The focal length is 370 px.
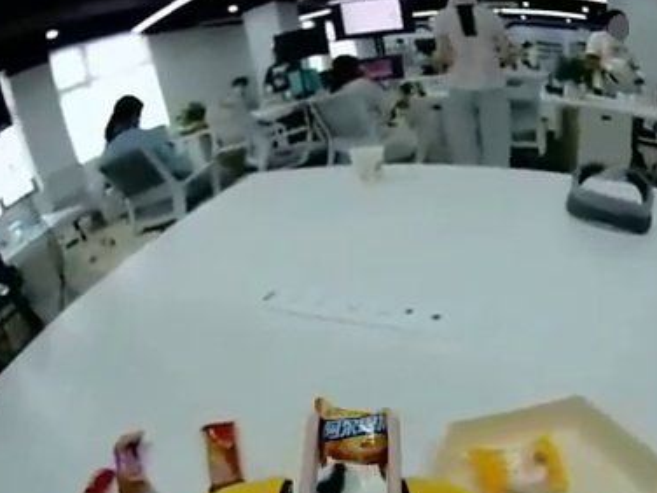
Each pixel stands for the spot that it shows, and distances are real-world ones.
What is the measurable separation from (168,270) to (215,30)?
6165mm

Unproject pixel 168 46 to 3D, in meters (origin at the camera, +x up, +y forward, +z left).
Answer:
(3.175, 4.736, 2.429)

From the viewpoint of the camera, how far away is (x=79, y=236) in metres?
3.443

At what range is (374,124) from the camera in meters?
1.961

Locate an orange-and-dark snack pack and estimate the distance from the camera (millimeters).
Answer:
(353, 436), 114 millimeters

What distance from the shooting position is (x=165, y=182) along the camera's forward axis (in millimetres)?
1855

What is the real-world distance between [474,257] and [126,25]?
583.1 centimetres

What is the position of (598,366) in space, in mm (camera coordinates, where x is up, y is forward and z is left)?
(-107, 281, -268)

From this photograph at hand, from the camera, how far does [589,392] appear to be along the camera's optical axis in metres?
0.259

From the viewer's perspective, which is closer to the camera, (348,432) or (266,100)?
(348,432)

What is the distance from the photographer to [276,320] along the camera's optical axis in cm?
45.6

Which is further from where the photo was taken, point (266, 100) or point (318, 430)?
point (266, 100)

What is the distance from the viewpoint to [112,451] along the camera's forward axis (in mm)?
305

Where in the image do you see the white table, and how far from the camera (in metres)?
(479, 278), 0.450 metres

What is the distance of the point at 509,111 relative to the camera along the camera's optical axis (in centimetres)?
201.3

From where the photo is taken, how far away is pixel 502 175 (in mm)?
772

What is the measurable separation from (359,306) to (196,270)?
338 millimetres

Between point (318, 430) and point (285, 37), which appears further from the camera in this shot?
point (285, 37)

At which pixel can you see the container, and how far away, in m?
[645, 462], 0.163 m

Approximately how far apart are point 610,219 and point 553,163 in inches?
86.56
